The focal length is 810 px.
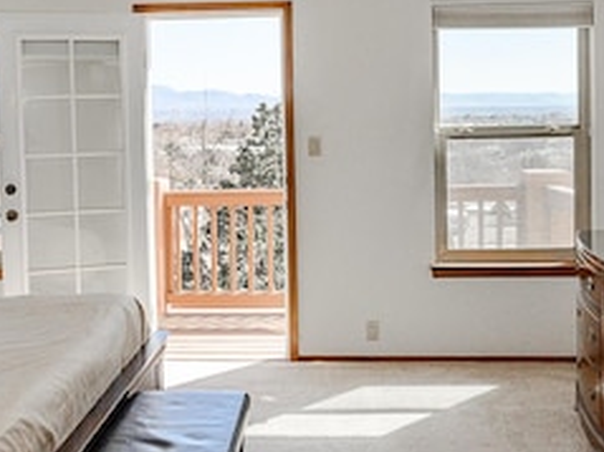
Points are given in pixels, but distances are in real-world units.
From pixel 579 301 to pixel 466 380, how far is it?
3.26ft

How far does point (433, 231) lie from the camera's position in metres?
4.86

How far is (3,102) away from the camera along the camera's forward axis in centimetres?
465

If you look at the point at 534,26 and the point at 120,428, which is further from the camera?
the point at 534,26

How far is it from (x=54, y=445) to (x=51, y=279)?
2.58 m

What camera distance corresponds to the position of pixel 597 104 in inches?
187

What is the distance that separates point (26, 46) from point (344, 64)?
1883mm

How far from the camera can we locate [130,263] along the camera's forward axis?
4.89m

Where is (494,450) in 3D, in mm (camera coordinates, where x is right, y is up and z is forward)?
(828, -961, 3705)

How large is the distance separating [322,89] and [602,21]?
5.43 ft

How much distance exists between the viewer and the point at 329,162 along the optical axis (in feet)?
15.9

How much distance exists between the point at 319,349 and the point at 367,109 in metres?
1.46

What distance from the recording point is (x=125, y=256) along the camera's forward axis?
488 cm

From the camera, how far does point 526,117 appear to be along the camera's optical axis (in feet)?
15.9

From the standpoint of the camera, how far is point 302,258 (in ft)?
16.1

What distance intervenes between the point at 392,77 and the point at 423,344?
1591mm

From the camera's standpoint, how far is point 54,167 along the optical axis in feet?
15.6

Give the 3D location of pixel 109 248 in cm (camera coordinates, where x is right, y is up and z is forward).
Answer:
(-116, -12, 487)

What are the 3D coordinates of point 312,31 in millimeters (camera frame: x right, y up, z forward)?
(57, 1162, 4742)
